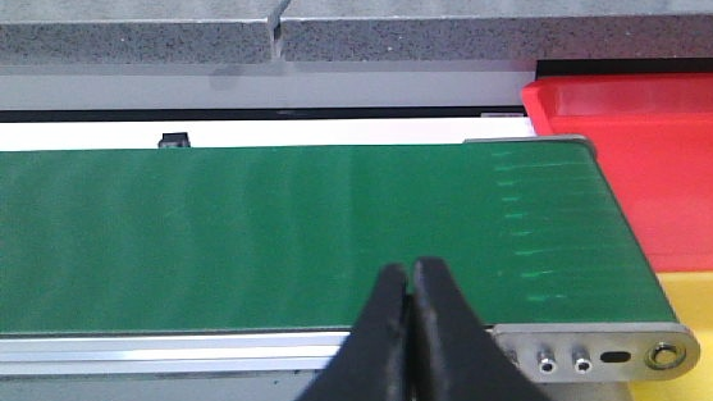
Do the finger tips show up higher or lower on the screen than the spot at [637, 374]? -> In the picture, the finger tips appear higher than the spot at [637, 374].
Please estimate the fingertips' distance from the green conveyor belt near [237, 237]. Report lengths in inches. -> 8.2 inches from the fingertips.
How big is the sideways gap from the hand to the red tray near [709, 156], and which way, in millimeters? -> 230 millimeters to the right, more or less.
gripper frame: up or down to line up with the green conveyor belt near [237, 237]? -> You'd move down.
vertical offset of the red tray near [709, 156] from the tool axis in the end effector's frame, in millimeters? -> Shift 116 millimeters down.
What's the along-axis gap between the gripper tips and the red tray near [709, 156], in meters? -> I'd say 0.361 meters.
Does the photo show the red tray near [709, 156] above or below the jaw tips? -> The red tray near [709, 156] appears above the jaw tips in the photo.
